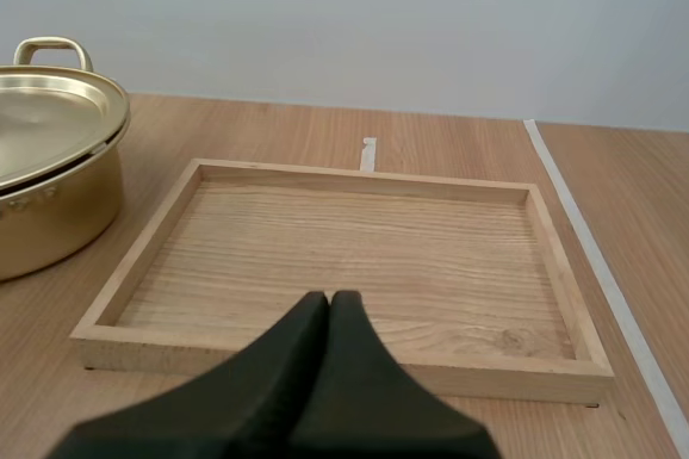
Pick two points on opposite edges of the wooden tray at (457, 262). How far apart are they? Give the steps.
Real size ≈ 25.7 cm
Opposite edges: (121, 261), (580, 296)
Size in pixels = √((580 − 121)² + (296 − 261)²) = 460 px
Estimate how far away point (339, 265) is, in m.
0.286
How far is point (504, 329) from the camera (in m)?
0.255
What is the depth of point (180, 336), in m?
0.221
